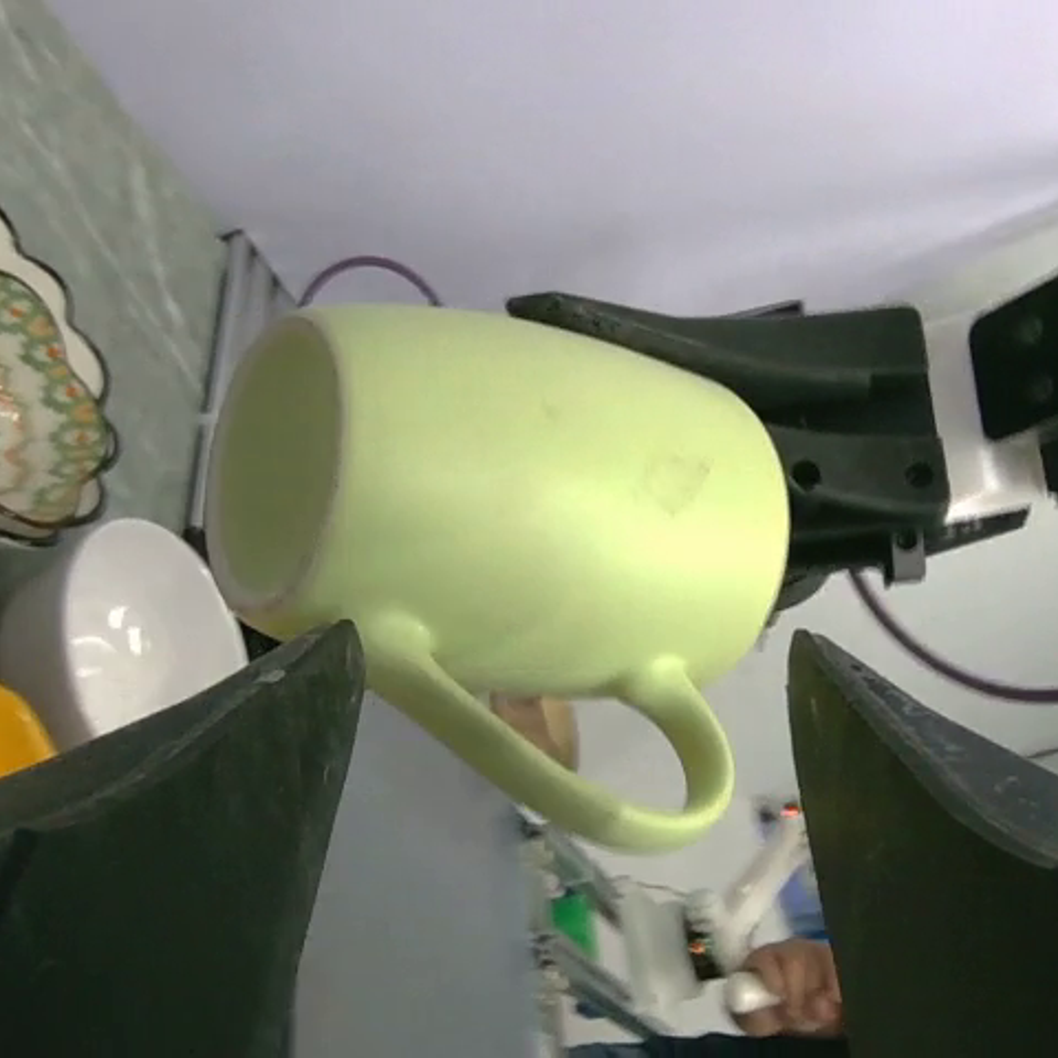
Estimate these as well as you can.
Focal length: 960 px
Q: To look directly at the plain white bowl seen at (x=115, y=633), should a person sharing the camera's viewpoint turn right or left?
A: left
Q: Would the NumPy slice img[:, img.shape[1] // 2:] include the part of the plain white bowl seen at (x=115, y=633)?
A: no
